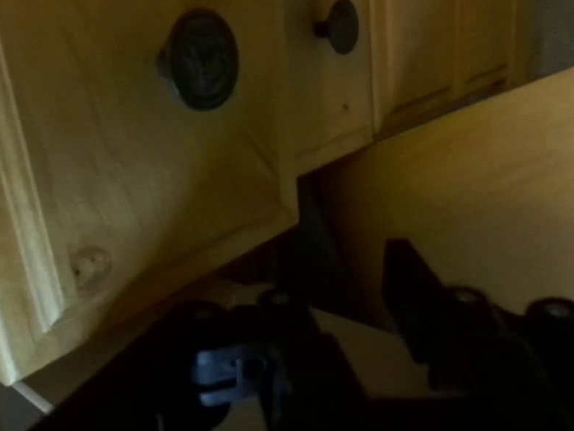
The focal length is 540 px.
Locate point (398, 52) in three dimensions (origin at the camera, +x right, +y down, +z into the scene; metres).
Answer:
(0.083, -0.123, 0.410)

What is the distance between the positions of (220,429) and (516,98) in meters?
0.290

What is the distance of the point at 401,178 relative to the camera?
1.362 feet

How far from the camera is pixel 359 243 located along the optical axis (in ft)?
1.514

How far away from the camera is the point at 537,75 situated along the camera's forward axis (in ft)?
2.290

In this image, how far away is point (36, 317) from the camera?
166 mm

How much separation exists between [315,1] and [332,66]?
42mm

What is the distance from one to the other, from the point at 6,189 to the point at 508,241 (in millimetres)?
332

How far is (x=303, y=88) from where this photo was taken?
322mm

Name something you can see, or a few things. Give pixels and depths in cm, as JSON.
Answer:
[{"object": "round dark knob", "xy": [203, 59], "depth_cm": 17.1}]

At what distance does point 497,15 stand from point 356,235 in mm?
293

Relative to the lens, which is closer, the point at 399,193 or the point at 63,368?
the point at 63,368

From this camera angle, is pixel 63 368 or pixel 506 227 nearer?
pixel 63 368

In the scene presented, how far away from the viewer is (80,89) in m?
0.156

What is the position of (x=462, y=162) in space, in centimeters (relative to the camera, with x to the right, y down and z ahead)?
(12.1, -3.7, 38.3)

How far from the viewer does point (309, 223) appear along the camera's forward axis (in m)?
0.493

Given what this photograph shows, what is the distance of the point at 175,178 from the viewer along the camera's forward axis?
0.191 m

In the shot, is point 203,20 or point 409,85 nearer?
point 203,20
